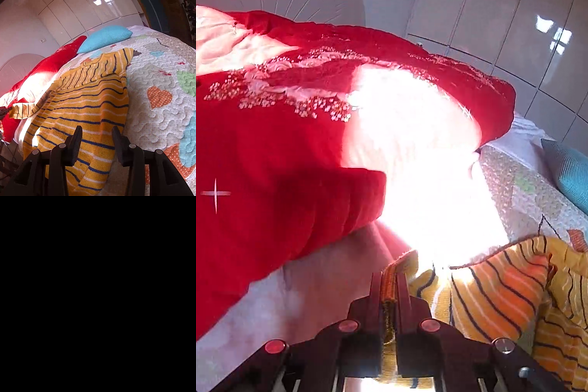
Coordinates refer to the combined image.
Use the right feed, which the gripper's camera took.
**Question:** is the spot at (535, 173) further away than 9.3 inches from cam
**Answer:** Yes

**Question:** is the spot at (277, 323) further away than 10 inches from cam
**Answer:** No

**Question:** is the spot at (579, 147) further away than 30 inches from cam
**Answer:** Yes

